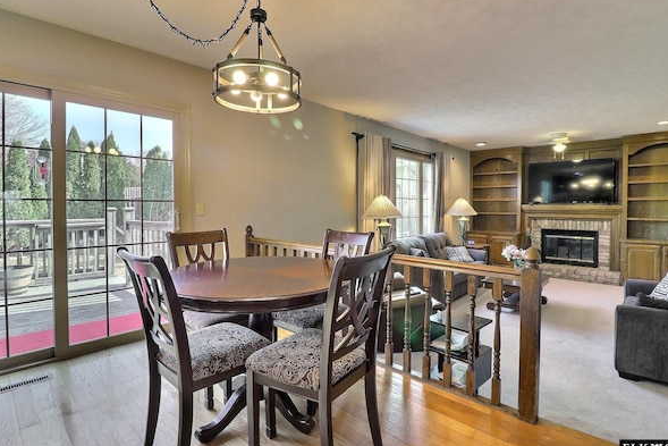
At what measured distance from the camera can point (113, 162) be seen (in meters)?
2.90

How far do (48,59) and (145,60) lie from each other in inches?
26.3

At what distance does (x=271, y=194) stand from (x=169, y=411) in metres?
2.35

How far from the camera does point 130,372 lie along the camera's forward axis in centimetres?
244

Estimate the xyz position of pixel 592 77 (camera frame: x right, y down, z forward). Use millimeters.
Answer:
(2507, -1408, 3334)

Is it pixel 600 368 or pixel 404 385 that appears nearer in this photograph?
pixel 404 385

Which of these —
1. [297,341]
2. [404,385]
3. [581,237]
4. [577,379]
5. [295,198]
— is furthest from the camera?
[581,237]

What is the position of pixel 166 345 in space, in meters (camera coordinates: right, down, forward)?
(-0.73, 0.53, 1.53)

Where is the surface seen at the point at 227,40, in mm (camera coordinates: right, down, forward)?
(-819, -1409, 2683)

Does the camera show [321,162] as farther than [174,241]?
Yes

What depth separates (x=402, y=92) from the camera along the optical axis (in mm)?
3835

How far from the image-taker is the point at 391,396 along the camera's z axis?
6.97 feet

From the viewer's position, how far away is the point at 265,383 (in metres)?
1.52

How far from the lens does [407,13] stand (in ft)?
7.43

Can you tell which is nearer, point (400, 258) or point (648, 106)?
point (400, 258)

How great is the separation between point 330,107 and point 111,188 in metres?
2.66

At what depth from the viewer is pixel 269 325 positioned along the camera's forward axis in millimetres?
2140

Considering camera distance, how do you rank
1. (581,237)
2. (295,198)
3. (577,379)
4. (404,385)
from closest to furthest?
(404,385) < (577,379) < (295,198) < (581,237)

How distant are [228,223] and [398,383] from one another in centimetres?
218

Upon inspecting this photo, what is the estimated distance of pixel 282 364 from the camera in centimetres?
150

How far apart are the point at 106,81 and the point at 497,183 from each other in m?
7.37

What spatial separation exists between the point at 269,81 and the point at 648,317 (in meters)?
3.14

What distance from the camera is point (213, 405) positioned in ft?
6.69
